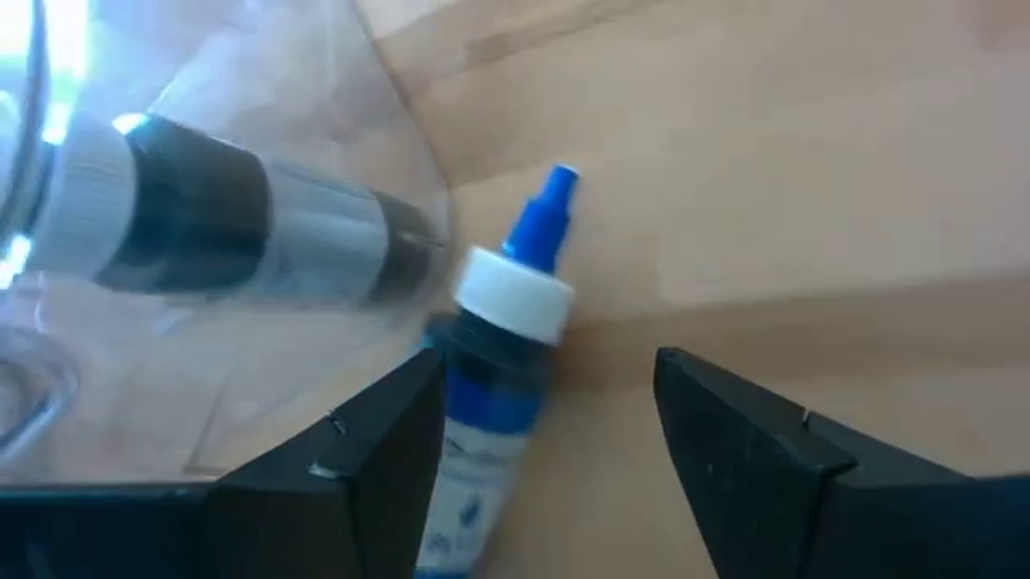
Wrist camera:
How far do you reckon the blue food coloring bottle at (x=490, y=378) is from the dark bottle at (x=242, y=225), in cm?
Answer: That's roughly 6.2 cm.
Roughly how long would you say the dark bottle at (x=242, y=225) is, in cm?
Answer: I'd say 9.0 cm.
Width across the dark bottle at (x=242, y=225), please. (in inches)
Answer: About 1.3 in across.
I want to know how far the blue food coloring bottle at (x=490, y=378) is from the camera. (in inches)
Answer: About 4.7 in.
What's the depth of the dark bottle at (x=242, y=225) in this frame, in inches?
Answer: It's about 4.3 in away.
